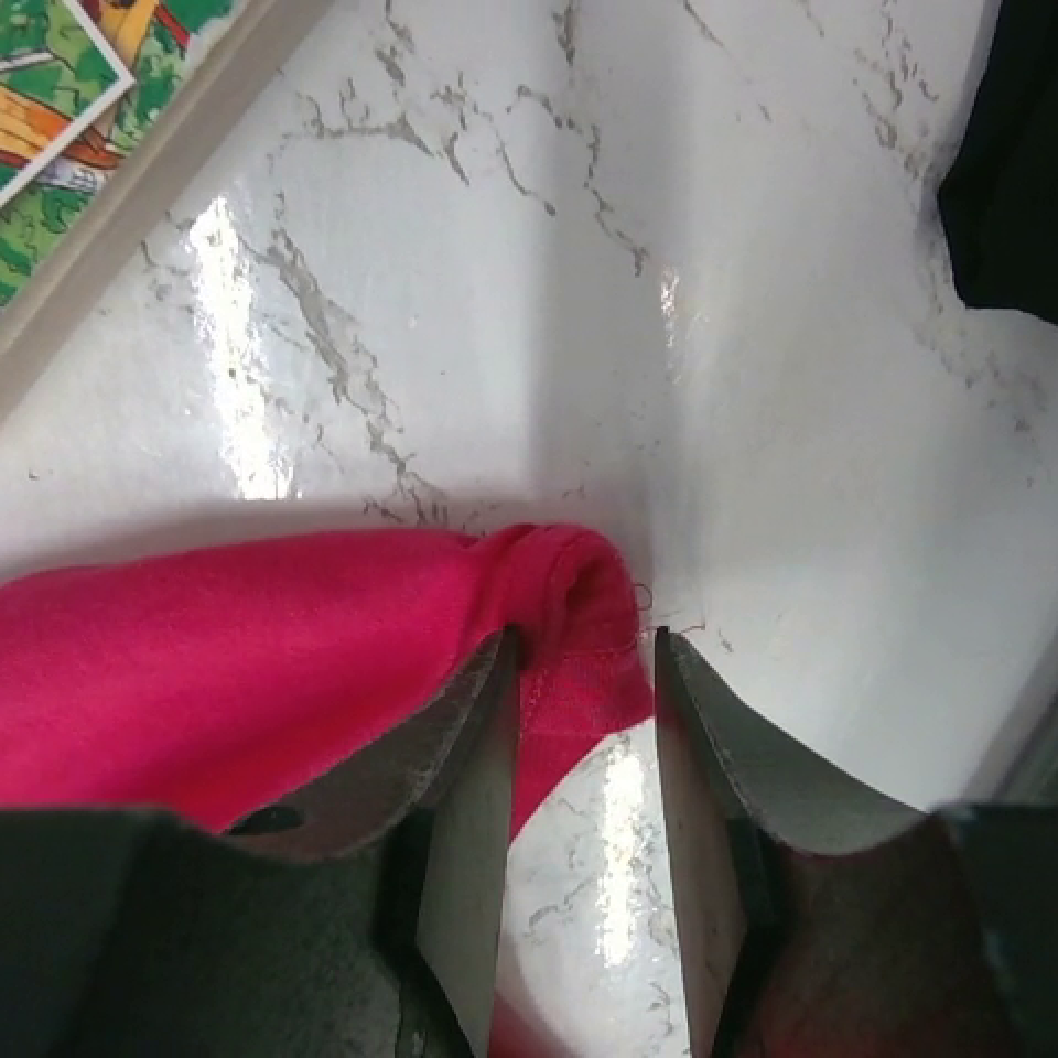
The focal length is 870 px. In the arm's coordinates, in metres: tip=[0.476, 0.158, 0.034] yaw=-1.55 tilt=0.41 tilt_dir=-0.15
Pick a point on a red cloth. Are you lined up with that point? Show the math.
Red cloth: at (195, 682)
Where the gripper would land: (581, 629)
Gap right in the picture ≈ -0.068 m
Gap up in the picture ≈ -0.007 m
Picture right, in the arm's axes = (cos(yaw), sin(yaw)) = (cos(-1.55), sin(-1.55)) = (0.021, -1.000)
Picture up, in the arm's axes = (-sin(yaw), cos(yaw)) = (1.000, 0.021)
Move = gap right × picture right + gap up × picture up = -0.068 × (0.021, -1.000) + (-0.007) × (1.000, 0.021) = (-0.008, 0.068) m
Goal = tip + move = (0.476, 0.158) + (-0.008, 0.068) = (0.468, 0.226) m
Distance to move = √((-0.008)² + 0.068²) = 0.068 m
Lined up (within 0.02 m)? 0.068 ≥ 0.02, so no
